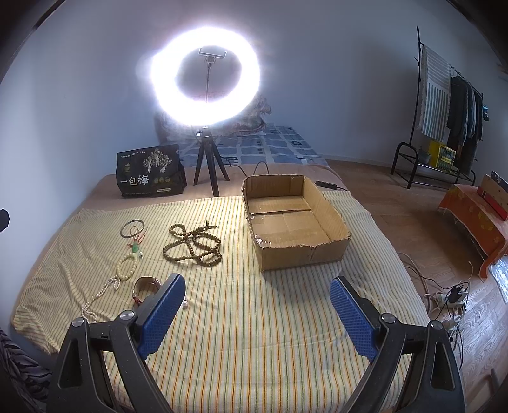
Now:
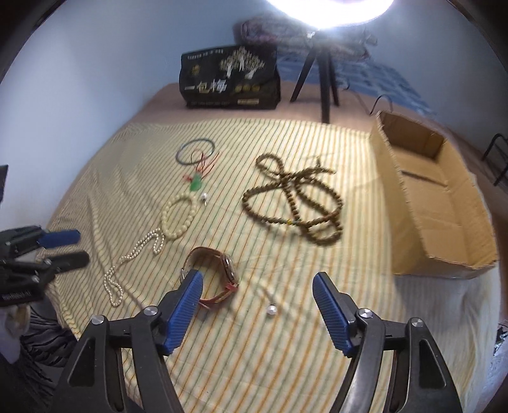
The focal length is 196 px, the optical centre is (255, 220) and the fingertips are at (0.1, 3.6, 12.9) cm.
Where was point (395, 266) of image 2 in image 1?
[260, 268]
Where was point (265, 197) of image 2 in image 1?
[175, 248]
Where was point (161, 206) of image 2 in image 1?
[115, 263]
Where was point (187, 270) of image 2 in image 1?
[137, 293]
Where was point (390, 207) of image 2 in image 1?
[252, 238]
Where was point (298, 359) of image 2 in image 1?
[206, 329]
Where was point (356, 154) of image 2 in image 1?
[232, 212]
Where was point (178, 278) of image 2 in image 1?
[132, 299]
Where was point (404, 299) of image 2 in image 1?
[272, 284]
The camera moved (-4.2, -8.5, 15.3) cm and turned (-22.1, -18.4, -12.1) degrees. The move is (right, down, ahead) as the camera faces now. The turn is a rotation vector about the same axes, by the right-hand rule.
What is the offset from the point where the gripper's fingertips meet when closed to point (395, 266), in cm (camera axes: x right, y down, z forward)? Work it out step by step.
In image 1: (260, 268)
Lens distortion: too large to triangulate
Estimated depth ~ 16.8 cm
Right of the camera ~ 15.1 cm
Down from the camera ~ 5.0 cm
Offset = (right, down, depth) - fingertips = (15.1, 5.0, 16.8) - (0.1, 3.6, 12.9) = (15.0, 1.4, 3.9) cm
Between the fingers? no
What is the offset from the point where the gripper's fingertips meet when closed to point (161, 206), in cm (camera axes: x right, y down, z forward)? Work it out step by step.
In image 1: (115, 263)
Lens distortion: too large to triangulate
Estimated depth ~ 25.1 cm
Right of the camera ~ -13.2 cm
Down from the camera ~ -2.0 cm
Offset = (right, down, depth) - fingertips = (-13.2, -2.0, 25.1) - (0.1, 3.6, 12.9) = (-13.3, -5.6, 12.2) cm
Between the fingers? no
